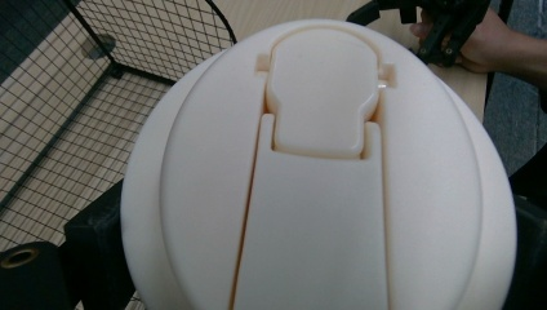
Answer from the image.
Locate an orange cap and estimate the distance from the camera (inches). This photo doesn't show any orange cap.
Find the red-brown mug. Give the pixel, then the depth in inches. I don't see any red-brown mug in this image.
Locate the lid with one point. [323, 175]
